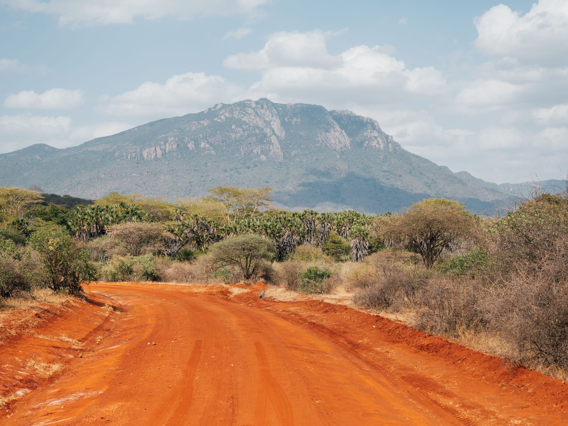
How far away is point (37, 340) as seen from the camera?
1172 centimetres

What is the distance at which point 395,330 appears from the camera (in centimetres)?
1445

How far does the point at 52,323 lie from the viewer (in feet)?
45.5

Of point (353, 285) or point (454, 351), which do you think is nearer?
point (454, 351)

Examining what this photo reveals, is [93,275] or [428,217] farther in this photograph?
[428,217]

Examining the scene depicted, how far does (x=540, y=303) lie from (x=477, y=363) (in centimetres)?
216

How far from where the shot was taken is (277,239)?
55.9 meters

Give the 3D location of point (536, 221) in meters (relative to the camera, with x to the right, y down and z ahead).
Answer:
(7.30, 0.24, 12.88)

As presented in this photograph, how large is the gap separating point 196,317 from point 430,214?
18.6m

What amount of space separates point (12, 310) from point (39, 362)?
13.0 ft

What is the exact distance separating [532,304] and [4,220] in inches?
2426

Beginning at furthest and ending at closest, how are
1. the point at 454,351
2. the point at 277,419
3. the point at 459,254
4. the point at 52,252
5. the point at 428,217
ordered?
the point at 428,217
the point at 459,254
the point at 52,252
the point at 454,351
the point at 277,419

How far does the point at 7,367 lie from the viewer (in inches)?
367

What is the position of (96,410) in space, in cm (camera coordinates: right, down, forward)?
(-306, 323, 727)

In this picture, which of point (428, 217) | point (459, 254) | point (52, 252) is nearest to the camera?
point (52, 252)

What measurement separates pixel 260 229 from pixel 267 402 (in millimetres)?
46377

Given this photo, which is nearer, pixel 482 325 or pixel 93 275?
pixel 482 325

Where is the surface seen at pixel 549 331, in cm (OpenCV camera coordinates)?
(533, 239, 893)

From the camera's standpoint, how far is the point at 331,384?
9081 mm

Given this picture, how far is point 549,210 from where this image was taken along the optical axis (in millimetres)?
13728

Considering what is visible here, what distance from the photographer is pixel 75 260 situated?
1950 centimetres

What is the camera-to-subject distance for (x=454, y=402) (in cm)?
851

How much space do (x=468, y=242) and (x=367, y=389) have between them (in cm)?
1628
